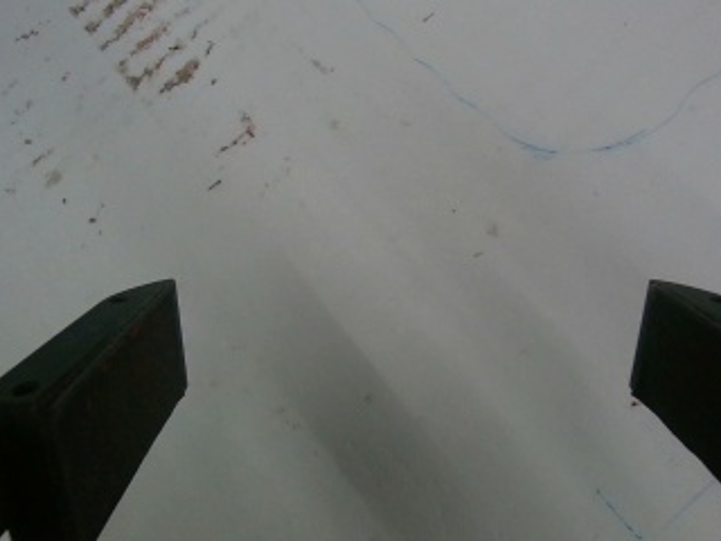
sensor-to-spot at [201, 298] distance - 14.4 centimetres.
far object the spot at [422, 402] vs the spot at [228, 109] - The spot at [228, 109].
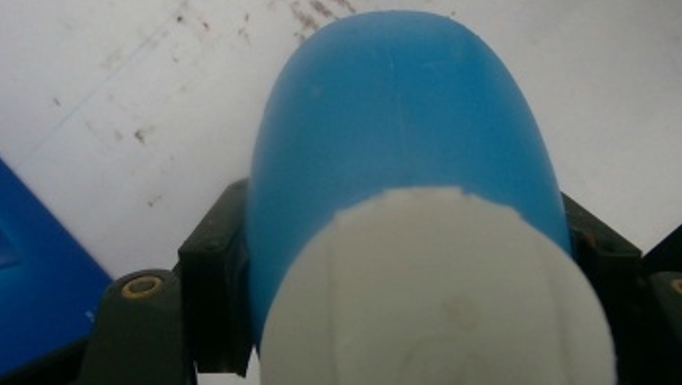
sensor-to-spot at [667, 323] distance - 6.0 centimetres.
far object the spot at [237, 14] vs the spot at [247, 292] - The spot at [237, 14].
